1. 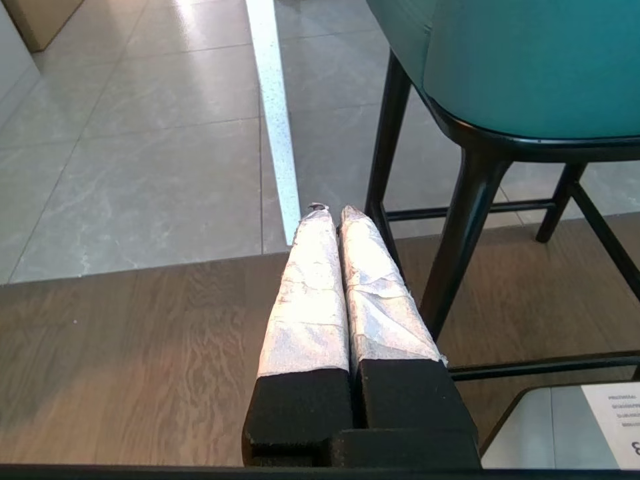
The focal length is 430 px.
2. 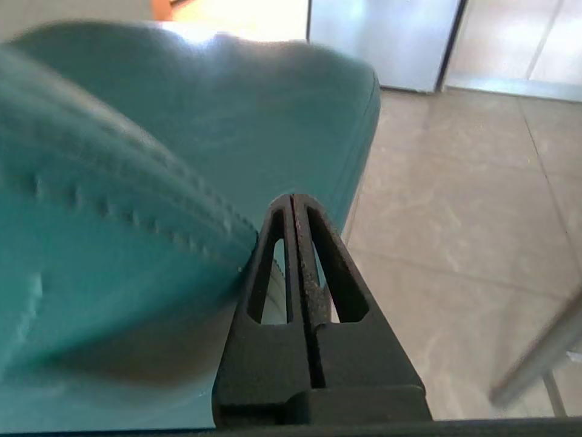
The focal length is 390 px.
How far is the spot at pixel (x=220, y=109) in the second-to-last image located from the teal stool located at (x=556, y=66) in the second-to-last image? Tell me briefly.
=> roughly 1341 millimeters
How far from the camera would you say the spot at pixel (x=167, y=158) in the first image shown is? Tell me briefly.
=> Depth: 1305 millimeters.
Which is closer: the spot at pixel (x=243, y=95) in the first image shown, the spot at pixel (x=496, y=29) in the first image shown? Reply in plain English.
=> Going with the spot at pixel (x=496, y=29) in the first image shown.
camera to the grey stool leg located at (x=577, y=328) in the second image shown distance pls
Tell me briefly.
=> 616 millimeters or so.
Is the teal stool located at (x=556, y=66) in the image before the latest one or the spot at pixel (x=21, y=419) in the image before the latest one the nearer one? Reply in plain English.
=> The teal stool located at (x=556, y=66) in the image before the latest one, by the look of it.
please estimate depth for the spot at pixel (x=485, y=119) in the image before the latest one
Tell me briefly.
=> 344 millimeters from the camera.
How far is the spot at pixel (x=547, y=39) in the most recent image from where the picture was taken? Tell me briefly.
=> Close to 1736 millimeters.
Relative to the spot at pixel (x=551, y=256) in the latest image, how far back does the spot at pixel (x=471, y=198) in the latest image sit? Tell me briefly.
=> Roughly 183 millimeters farther from the camera.
